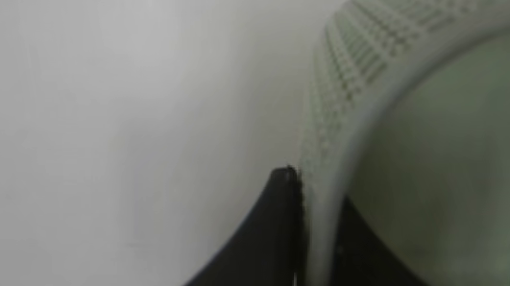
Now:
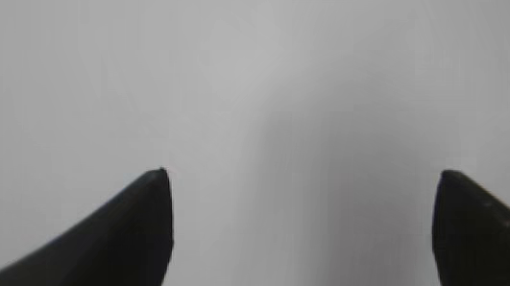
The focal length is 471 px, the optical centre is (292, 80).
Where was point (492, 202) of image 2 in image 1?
on the gripper
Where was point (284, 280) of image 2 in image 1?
out of view
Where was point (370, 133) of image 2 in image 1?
out of view
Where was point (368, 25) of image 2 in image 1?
out of view
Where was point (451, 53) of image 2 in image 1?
out of view
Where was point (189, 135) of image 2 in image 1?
out of view
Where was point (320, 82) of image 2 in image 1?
out of view
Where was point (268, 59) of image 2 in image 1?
out of view
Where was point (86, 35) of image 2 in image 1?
out of view
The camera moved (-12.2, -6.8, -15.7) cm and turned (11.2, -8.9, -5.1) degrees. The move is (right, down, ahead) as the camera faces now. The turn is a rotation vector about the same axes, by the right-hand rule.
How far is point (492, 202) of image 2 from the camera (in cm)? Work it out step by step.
Match in image 1: it moves with the camera, so can't triangulate
Estimated depth ≈ 9.8 cm
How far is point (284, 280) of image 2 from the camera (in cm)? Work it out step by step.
Match in image 1: out of view, so can't triangulate
Estimated depth ≈ 36.2 cm
